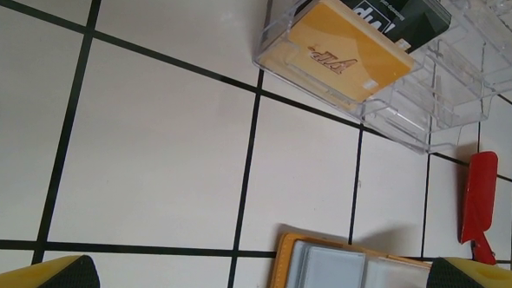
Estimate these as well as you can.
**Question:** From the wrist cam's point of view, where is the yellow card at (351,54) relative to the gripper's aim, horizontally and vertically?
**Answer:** right: 2.1 inches / up: 1.2 inches

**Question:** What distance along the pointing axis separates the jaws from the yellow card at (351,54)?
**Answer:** 5.6 inches

